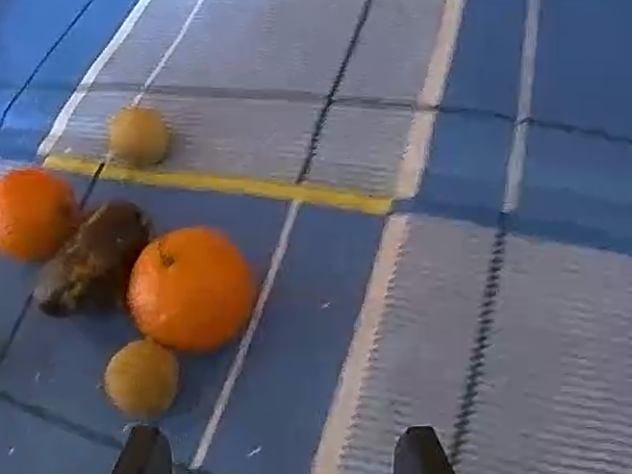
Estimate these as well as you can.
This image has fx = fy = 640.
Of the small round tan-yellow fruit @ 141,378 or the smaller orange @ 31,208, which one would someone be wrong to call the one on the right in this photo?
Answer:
the smaller orange
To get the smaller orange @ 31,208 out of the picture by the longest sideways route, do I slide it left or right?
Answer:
right
